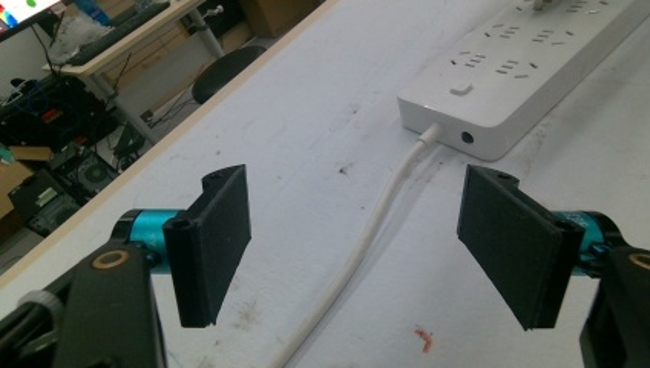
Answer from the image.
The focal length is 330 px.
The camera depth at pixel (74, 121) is 2.086 metres.
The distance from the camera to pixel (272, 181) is 0.287 metres.
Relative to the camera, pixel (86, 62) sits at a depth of 1.142 metres.
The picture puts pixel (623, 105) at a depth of 0.213 metres.
